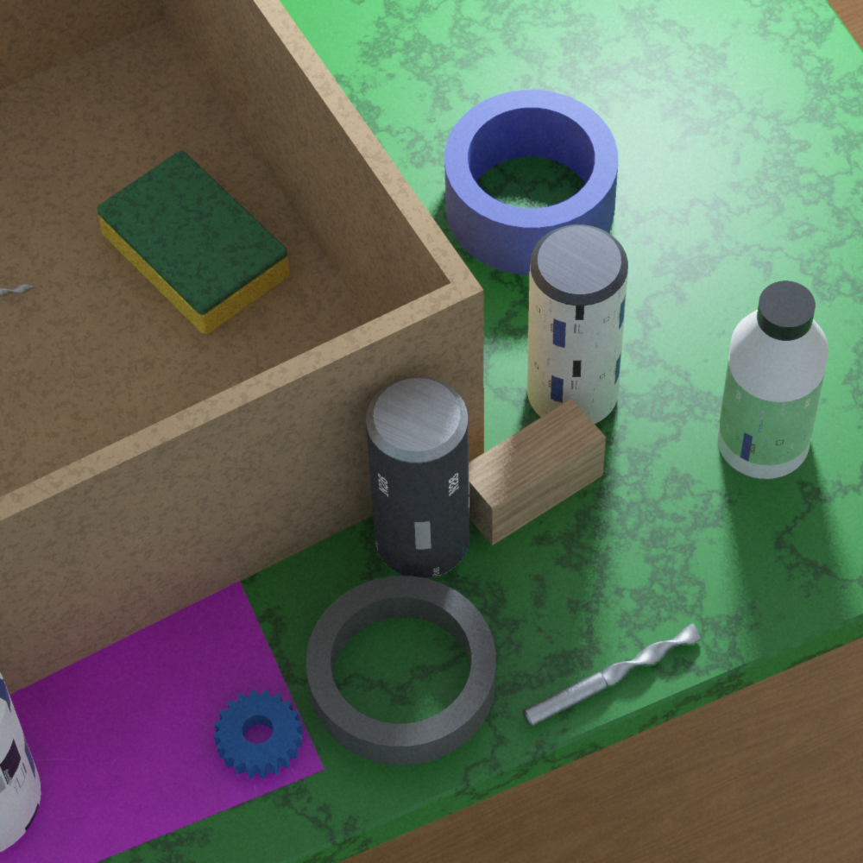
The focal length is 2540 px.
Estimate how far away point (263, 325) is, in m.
1.507
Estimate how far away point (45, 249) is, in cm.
153.9
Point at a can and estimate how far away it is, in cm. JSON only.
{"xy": [576, 320], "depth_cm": 136.9}
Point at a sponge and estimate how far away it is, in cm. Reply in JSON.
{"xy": [193, 242], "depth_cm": 150.7}
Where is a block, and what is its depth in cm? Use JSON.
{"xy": [534, 470], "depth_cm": 140.5}
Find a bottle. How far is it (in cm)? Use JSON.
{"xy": [773, 383], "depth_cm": 136.6}
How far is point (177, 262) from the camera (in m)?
1.499
